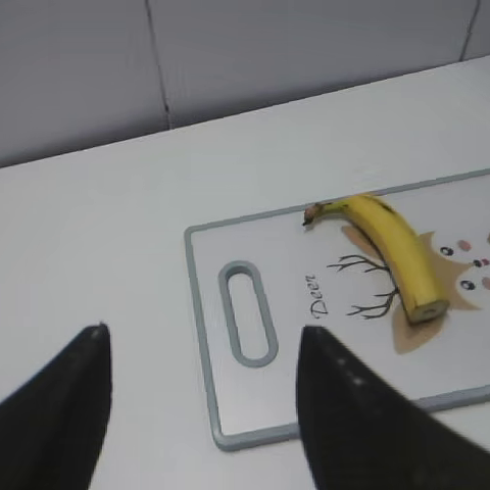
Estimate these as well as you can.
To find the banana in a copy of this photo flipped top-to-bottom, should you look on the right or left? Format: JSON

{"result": "right"}

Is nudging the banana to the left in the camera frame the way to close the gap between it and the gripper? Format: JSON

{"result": "yes"}

